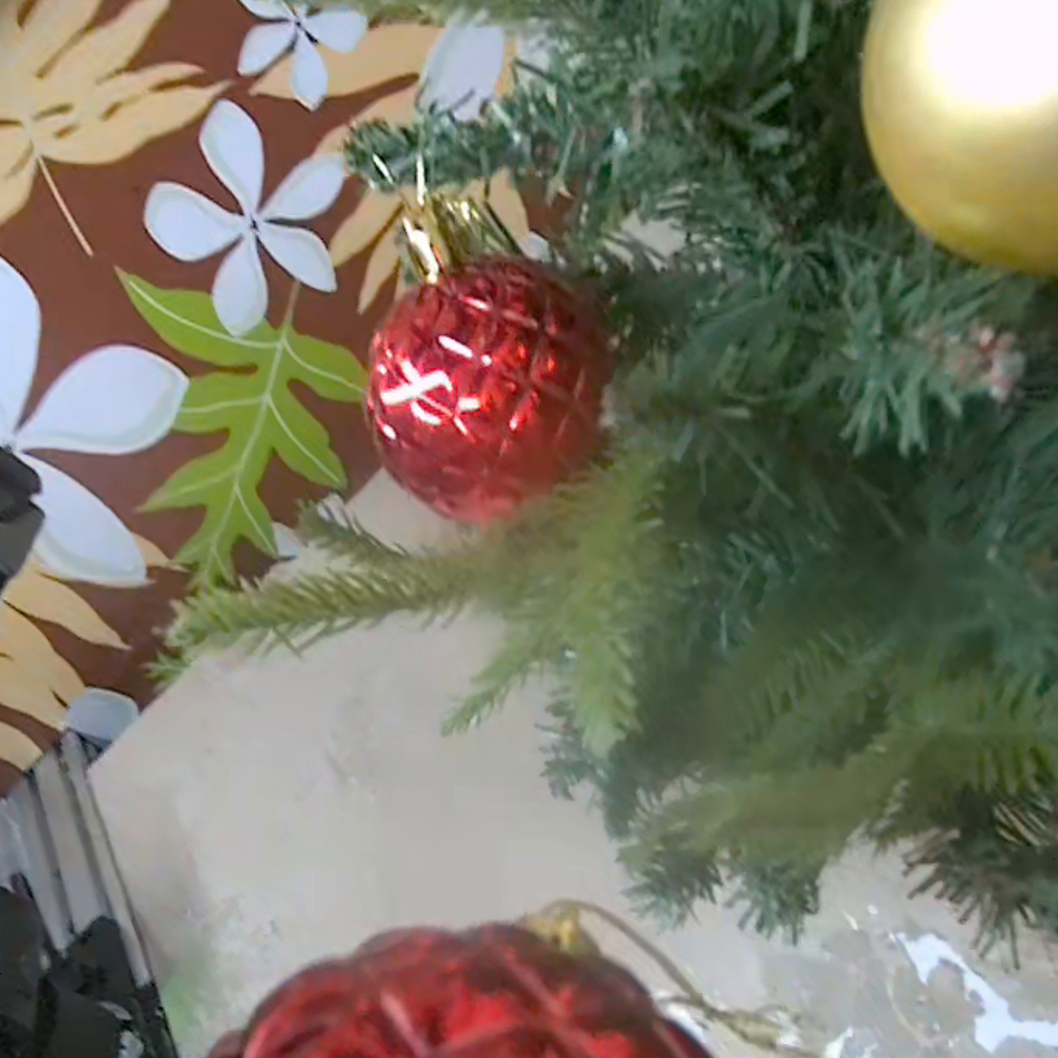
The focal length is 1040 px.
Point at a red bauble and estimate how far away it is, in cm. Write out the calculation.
Location: (491, 348)
Opposite edges: (377, 444), (601, 332)
Apparent size = sqrt((601 - 377)^2 + (444 - 332)^2) = 250 px
True size: about 5.2 cm
Depth = focal length * true size / apparent size = 1040 * 5.2 / 250 = 21.6 cm
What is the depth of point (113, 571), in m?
0.80
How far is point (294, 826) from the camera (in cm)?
63.9
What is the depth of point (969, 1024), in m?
0.39
